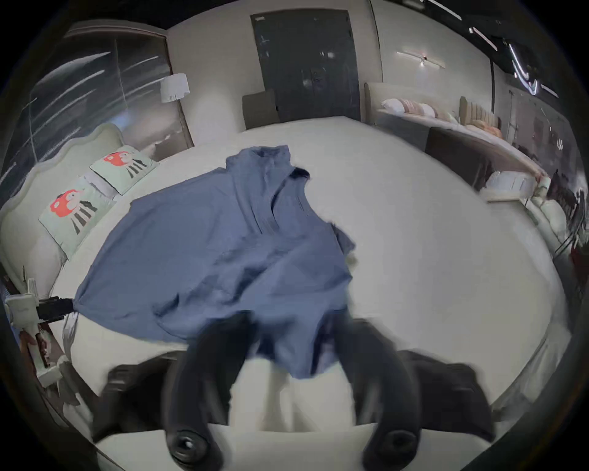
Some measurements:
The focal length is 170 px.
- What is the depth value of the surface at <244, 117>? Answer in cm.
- 158.3 centimetres or so.
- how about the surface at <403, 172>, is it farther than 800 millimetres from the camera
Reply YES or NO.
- NO
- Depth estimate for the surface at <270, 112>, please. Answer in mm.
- It's roughly 1536 millimetres from the lens.
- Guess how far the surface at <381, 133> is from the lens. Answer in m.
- 0.636 metres, roughly.
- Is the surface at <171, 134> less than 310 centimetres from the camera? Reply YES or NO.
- YES
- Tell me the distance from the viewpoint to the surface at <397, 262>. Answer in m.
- It's roughly 0.181 metres from the lens.
